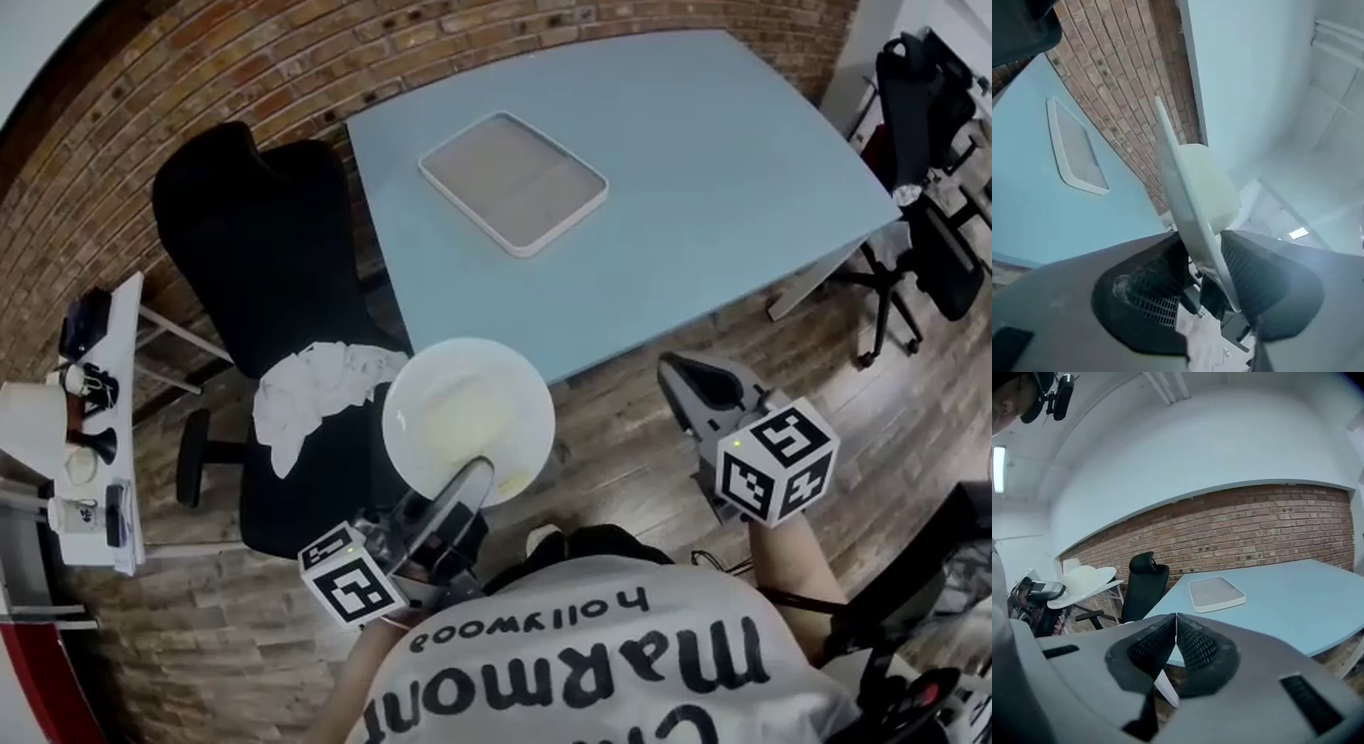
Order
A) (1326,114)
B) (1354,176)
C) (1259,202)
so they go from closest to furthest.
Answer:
(1326,114) → (1354,176) → (1259,202)

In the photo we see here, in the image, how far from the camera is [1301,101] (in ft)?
5.681

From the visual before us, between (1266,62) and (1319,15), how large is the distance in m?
0.830

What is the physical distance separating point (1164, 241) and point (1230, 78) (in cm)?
118.1

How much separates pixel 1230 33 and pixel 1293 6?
0.656 metres

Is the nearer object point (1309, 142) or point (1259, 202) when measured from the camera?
point (1309, 142)

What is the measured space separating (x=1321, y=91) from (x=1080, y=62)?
2516 millimetres

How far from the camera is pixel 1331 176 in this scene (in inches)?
78.58

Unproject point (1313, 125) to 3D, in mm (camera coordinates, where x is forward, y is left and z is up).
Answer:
(1876, -2030, 826)

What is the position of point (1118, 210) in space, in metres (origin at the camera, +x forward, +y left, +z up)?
(0.652, 0.230, -0.098)

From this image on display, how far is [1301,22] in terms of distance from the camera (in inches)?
27.52

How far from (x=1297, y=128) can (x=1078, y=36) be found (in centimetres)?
300.1

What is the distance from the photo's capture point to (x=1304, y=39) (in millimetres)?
857

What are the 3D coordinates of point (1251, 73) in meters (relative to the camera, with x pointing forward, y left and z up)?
(0.964, -0.537, 0.826)

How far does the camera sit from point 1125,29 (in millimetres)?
564

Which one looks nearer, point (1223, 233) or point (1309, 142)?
point (1223, 233)

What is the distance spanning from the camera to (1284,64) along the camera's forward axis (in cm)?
102.3

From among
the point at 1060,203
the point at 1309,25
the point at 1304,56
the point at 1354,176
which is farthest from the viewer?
the point at 1354,176

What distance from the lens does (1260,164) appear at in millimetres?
2441

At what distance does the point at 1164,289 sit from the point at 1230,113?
137.8 cm

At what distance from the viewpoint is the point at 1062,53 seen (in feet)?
1.747

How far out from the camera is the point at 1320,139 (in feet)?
6.378

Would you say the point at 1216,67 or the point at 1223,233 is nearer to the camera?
the point at 1223,233
